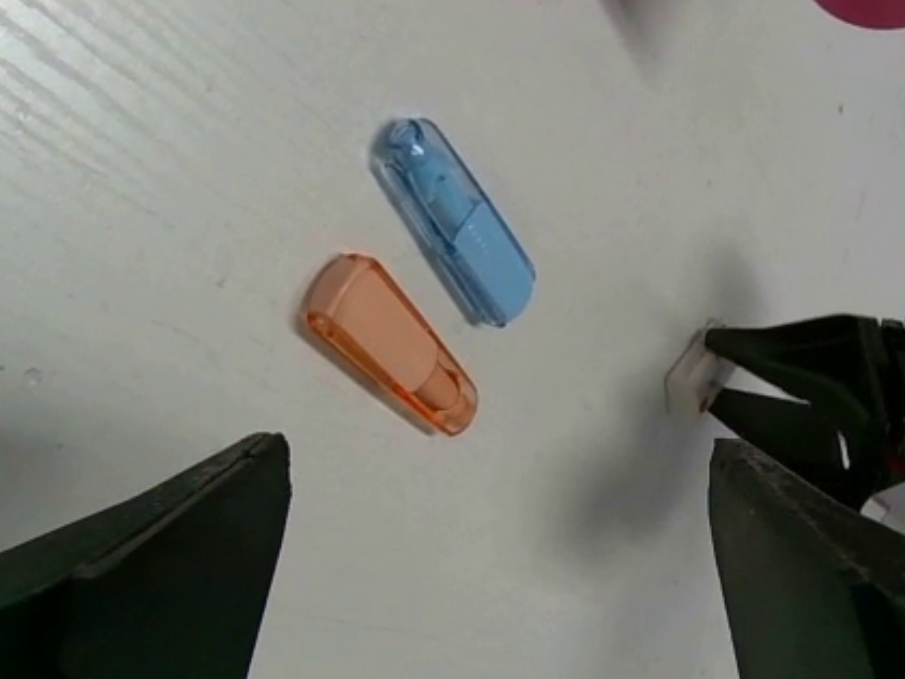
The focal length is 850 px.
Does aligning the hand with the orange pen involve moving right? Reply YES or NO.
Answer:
NO.
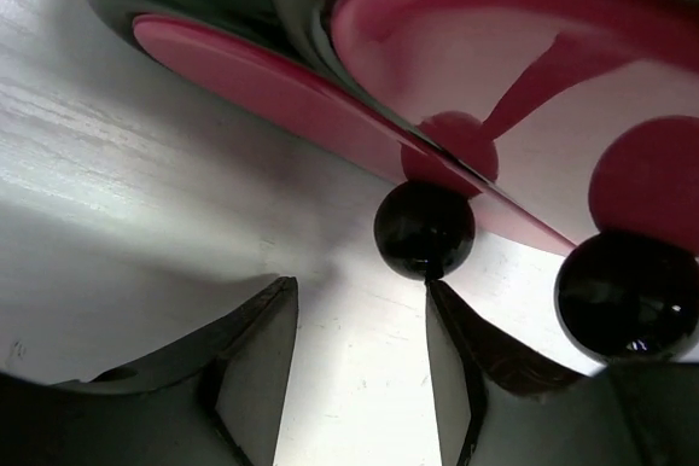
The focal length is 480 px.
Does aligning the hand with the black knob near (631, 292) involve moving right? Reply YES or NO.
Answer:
YES.
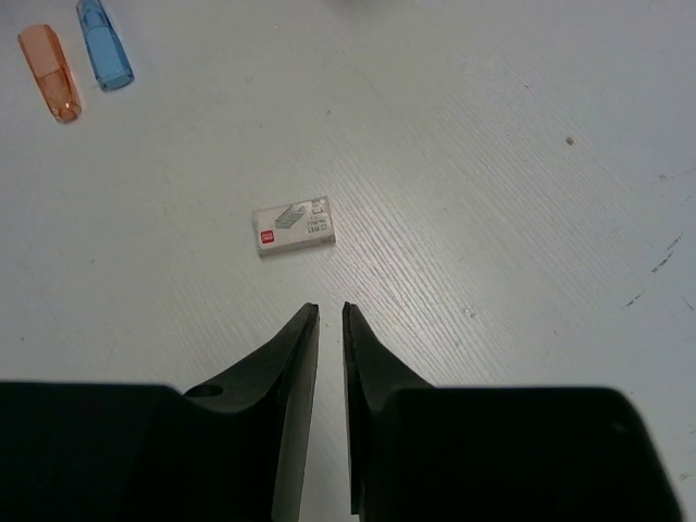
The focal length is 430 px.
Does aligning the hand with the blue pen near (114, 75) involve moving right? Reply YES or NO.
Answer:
NO.
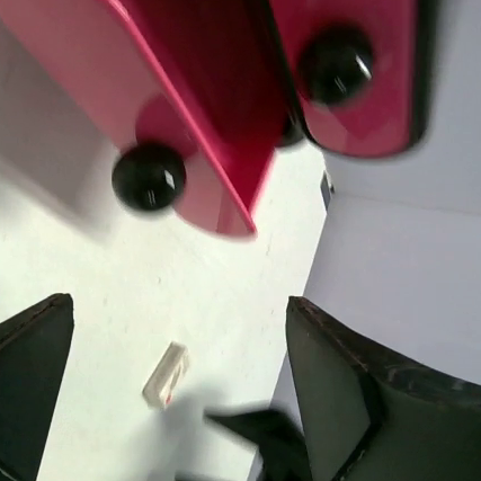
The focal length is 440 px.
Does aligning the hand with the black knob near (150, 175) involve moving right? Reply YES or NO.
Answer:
NO.
